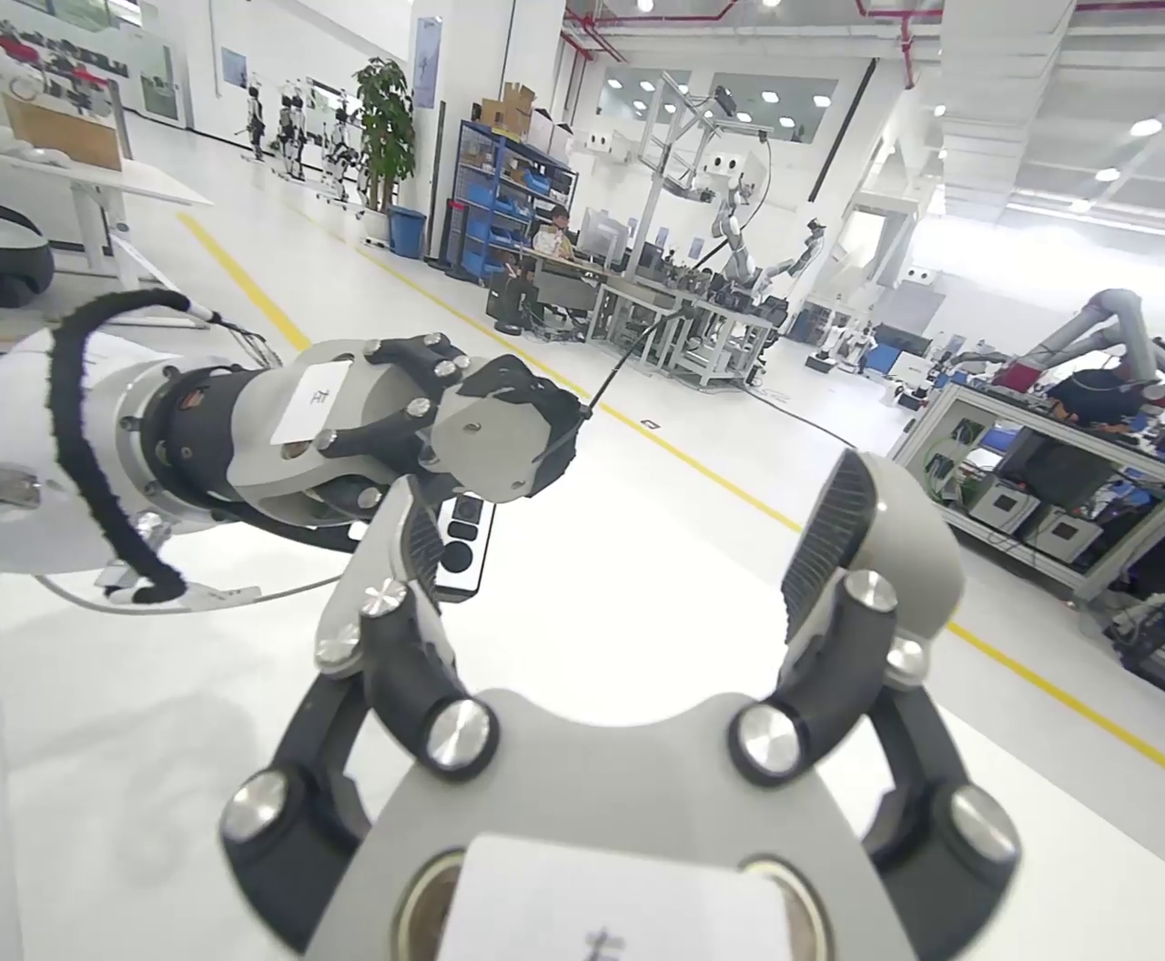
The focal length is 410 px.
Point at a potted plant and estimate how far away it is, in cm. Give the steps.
Location: (386, 105)
Edges: (363, 149), (414, 147)
Span in the image = √((414 - 363)² + (149 - 147)²) = 51 px
Physical span ≈ 51.8 cm
Depth = focal length × physical span / span in the image = 410 × 51.8 / 51 = 416.4 cm
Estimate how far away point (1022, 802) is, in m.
0.406
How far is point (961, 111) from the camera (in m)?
4.155
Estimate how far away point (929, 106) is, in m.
4.562
